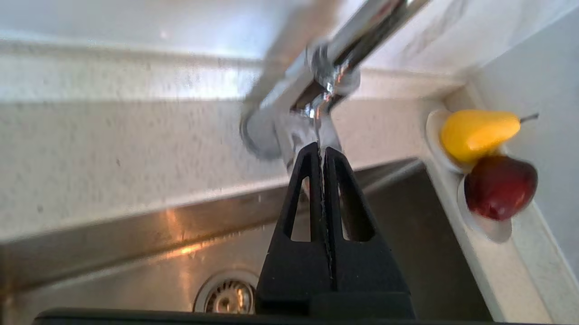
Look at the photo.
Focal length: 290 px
Point (550, 278) is how far from the camera?
=> The depth of point (550, 278) is 397 mm.
What's the depth to point (479, 182)?
=> From the lens, point (479, 182) is about 374 mm away.
Which one is farther, camera-wise: point (498, 280) or point (201, 79)?
=> Of point (498, 280) and point (201, 79), the more distant from the viewpoint is point (498, 280).
In terms of distance to the camera, which is greater: point (179, 162) or point (414, 109)?
=> Between point (179, 162) and point (414, 109), the greater distance from the camera belongs to point (414, 109).
190 mm: is point (259, 219) farther than that from the camera? True or false?
=> True.
